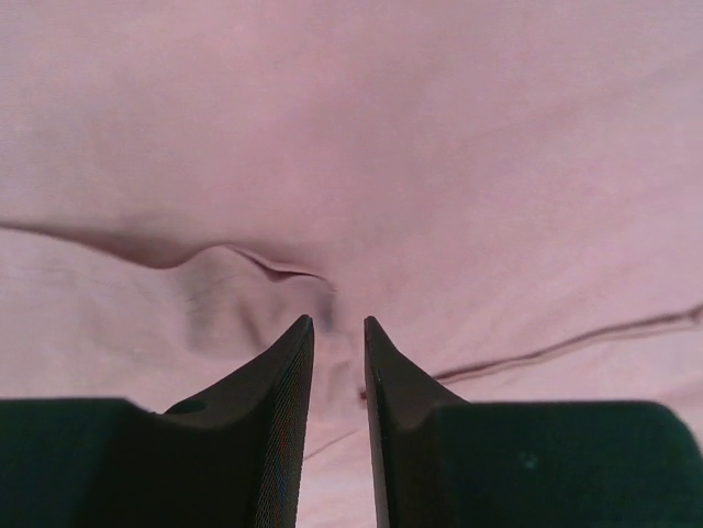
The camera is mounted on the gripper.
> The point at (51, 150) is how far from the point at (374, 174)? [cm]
11.2cm
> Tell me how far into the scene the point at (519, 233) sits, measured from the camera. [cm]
18.5cm
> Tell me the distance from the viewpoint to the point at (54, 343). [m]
0.174m
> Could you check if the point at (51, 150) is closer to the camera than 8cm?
no
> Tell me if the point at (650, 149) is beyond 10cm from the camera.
yes
